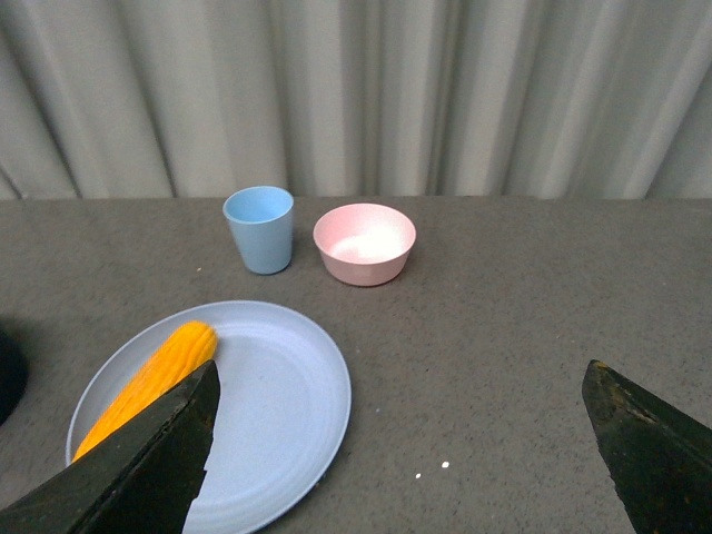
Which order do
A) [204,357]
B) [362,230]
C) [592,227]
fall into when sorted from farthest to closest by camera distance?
1. [592,227]
2. [362,230]
3. [204,357]

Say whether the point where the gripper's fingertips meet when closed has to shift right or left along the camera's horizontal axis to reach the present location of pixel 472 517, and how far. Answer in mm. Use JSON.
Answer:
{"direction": "right", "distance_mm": 76}

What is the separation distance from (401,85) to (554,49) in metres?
0.204

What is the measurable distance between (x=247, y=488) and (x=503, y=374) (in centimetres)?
24.5

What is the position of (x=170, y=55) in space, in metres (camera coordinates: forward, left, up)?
(0.539, 0.228, 0.267)

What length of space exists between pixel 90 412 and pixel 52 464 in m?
0.047

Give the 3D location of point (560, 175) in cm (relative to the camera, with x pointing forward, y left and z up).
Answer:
(65.1, -30.0, 14.4)

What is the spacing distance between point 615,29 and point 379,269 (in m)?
0.410

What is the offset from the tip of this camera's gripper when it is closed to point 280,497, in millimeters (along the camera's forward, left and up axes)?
(215, 62, -139)

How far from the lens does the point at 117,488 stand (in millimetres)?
64

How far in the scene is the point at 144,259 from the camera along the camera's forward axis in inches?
21.61

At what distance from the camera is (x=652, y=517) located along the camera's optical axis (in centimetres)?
8.0

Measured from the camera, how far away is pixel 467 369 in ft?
1.375

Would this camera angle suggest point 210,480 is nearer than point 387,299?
Yes

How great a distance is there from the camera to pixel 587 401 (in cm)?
9.8

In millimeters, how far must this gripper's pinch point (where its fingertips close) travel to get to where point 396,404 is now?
306

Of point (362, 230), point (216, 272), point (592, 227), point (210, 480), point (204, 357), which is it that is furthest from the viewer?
point (592, 227)

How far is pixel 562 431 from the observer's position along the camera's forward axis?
1.216ft

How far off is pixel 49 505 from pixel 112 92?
0.616 m

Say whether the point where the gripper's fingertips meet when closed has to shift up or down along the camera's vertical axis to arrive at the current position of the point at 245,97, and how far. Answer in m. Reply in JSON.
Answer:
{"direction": "up", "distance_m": 0.248}

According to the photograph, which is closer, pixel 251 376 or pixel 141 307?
pixel 251 376

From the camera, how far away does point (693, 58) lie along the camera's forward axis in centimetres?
53.9

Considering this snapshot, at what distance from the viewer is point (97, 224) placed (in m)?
0.606

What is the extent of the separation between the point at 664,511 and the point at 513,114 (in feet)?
2.036

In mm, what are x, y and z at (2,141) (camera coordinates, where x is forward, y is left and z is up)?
(584, 471, 174)

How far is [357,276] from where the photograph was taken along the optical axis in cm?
49.3
